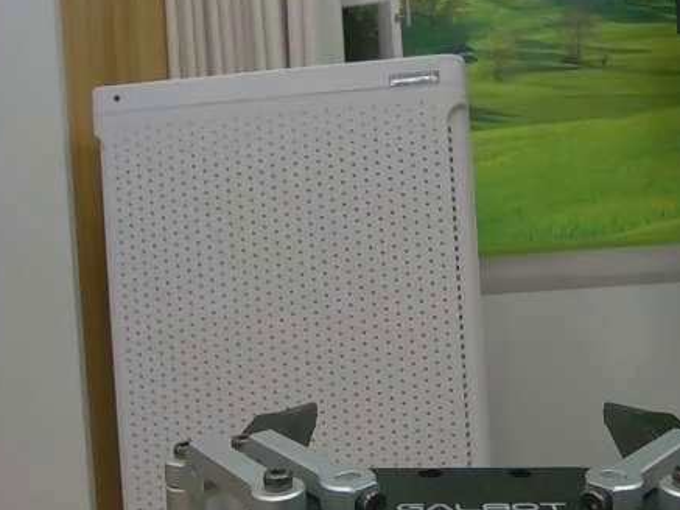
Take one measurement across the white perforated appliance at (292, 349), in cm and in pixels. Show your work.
Physical size ≈ 53.8 cm
Opposite edges: (115, 362), (480, 336)
Size in pixels = √((480 − 115)² + (362 − 336)²) = 366 px
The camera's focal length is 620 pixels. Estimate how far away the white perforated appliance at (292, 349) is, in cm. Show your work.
Distance = focal length × physical size ÷ size in pixels = 620 × 53.8 ÷ 366 = 91.1 cm
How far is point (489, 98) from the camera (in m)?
1.36
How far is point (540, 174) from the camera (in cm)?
135.2
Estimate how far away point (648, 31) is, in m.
1.32
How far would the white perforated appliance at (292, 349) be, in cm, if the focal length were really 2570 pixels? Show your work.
Distance = focal length × physical size ÷ size in pixels = 2570 × 53.8 ÷ 366 = 377.8 cm
